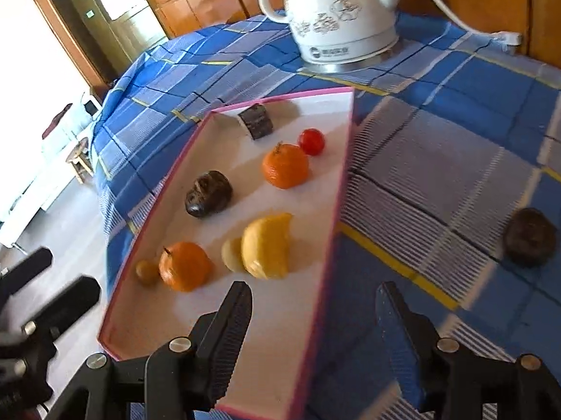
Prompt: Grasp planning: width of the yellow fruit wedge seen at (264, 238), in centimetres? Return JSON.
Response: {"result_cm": 3.2}

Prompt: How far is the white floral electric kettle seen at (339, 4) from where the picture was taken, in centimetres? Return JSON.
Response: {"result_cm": 29.4}

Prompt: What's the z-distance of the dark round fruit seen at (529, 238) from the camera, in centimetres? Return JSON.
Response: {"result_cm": 15.7}

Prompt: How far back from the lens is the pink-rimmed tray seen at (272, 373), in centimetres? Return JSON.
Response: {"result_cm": 17.1}

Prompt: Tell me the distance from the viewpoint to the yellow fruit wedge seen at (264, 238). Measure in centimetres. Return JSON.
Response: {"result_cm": 19.4}

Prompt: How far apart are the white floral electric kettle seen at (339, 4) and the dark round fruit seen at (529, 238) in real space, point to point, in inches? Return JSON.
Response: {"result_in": 12.6}

